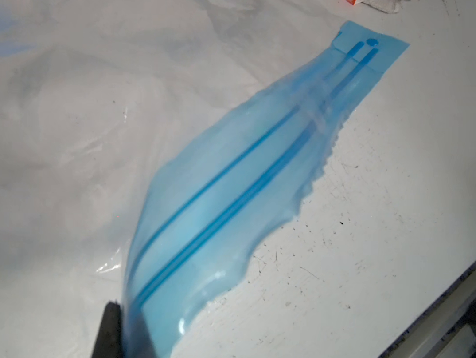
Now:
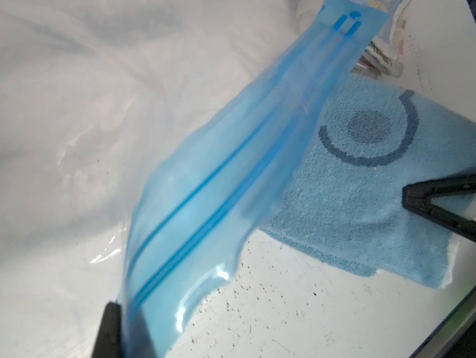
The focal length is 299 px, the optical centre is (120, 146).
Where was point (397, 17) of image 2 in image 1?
out of view
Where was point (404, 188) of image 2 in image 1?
moved
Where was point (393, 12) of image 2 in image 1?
out of view
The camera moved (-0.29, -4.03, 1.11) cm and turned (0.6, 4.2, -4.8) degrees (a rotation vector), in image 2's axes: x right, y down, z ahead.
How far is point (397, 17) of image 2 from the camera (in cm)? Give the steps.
Match in image 1: out of view, so can't triangulate
Estimated depth ≈ 31.3 cm
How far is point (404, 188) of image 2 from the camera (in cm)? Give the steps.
Match in image 1: it moved, so can't triangulate
Estimated depth ≈ 21.5 cm
